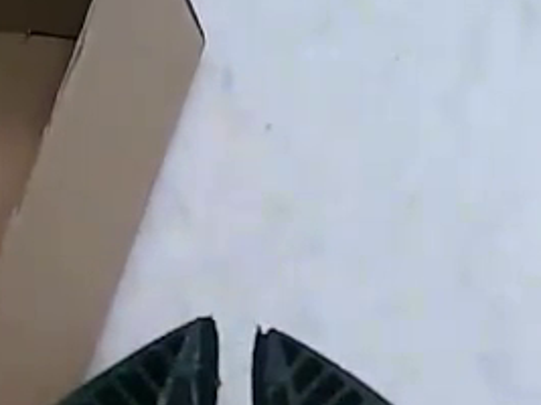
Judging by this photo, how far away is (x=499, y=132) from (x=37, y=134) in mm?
118

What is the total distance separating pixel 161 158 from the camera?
0.228 m

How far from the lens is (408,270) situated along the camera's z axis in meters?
0.204

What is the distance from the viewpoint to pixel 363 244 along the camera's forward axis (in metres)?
0.210

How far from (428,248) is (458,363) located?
28mm

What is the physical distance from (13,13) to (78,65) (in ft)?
0.259

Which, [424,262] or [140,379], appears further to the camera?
[424,262]

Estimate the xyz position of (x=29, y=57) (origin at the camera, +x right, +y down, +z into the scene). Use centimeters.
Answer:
(-6.6, -4.0, 25.4)

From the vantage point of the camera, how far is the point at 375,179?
21.7cm

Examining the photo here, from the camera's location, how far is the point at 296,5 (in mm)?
248

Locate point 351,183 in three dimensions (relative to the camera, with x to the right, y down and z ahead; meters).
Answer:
(0.019, -0.005, 0.218)

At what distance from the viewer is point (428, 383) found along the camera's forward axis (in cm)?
19.1

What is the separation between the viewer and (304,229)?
0.707 ft

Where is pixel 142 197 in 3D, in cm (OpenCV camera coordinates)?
(-3.1, -0.1, 22.0)

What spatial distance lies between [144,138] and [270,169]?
3.2cm

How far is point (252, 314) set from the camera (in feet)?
0.684

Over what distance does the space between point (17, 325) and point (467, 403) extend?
0.299ft

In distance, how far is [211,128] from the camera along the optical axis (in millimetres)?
236

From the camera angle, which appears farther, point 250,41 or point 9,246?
point 250,41

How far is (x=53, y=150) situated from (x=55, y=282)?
0.027 meters

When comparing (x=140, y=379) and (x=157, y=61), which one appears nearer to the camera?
(x=140, y=379)
